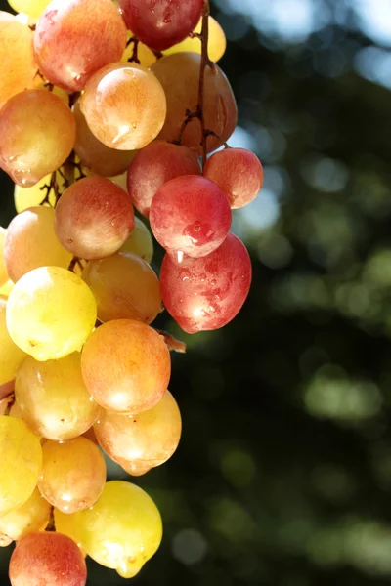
estimated depth of the ripe grape at pixel 188,98: 0.247m
estimated depth of the yellow grape at pixel 121,528: 0.242m
estimated depth of the pink grape at pixel 207,286: 0.223m
estimated depth of the spot at 111,308: 0.239m
estimated depth of the spot at 202,282: 0.223m
estimated depth of the spot at 48,423: 0.233m
camera range to the spot at 27,240: 0.241m
3D distance between the yellow grape at pixel 121,528 and the pink grape at pixel 207,286: 0.062m
